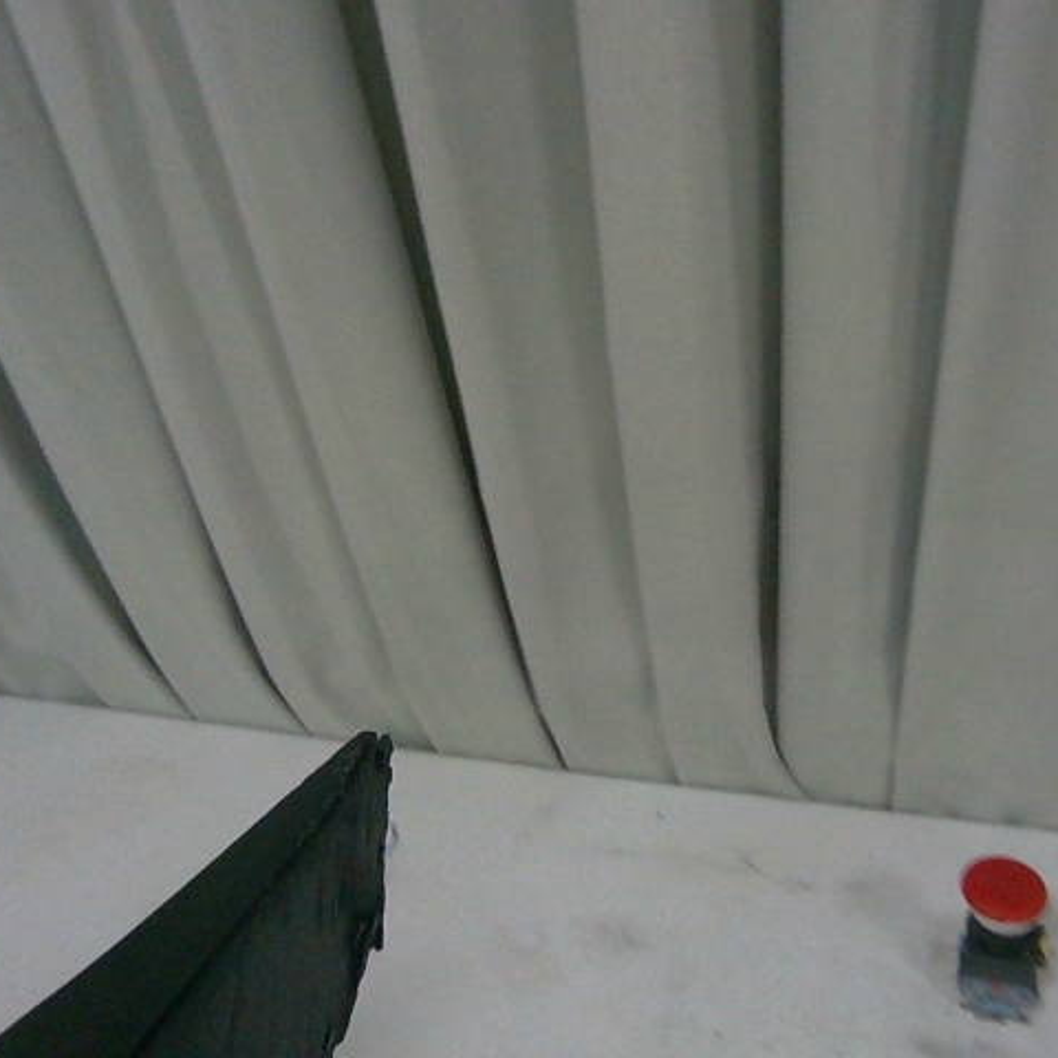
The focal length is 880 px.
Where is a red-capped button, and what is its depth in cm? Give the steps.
Pixel: (1003, 891)
Opposite edges: (962, 892), (1045, 892)
Size in the image = 1045 - 962 = 83 px
Physical size ≈ 3.8 cm
Depth = focal length × physical size / size in the image = 880 × 3.8 / 83 = 40.3 cm
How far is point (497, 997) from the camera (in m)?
0.475
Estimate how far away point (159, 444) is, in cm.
58.3
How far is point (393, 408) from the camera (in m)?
0.494
